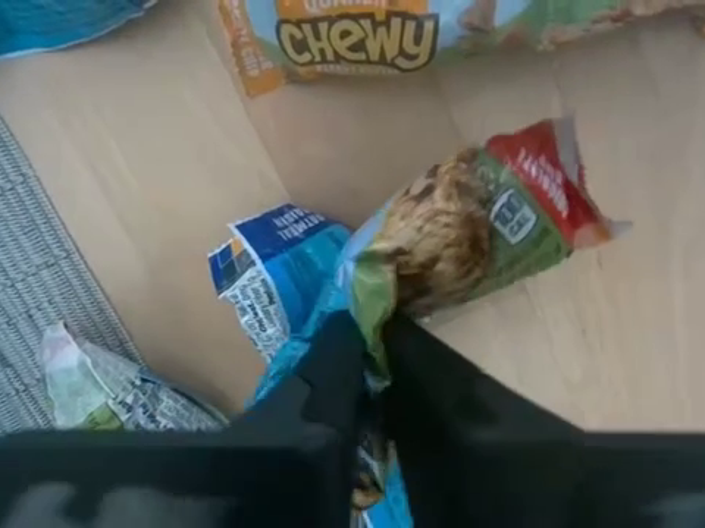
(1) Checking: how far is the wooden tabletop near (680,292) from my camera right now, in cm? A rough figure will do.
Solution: 12 centimeters
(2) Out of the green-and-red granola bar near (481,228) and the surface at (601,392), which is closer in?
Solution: The green-and-red granola bar near (481,228)
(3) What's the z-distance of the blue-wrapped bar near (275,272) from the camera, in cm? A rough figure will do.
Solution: 11 centimeters
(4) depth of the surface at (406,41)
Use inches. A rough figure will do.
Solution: 4 inches
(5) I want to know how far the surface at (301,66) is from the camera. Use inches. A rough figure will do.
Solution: 4 inches
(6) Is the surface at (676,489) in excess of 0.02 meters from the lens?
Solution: Yes
